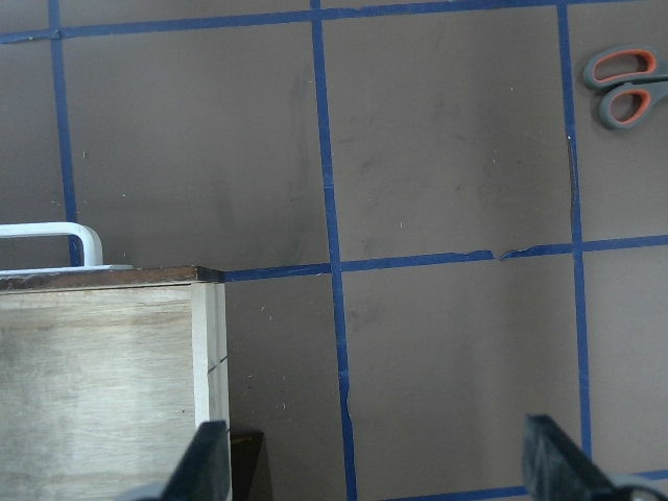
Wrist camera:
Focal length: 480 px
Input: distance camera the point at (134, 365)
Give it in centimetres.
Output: 34.8 centimetres.
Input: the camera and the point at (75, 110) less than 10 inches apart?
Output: No.
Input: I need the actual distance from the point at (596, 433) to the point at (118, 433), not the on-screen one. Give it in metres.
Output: 0.443 metres.
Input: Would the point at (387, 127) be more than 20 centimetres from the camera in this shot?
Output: Yes.
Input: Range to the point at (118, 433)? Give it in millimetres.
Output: 345 millimetres.
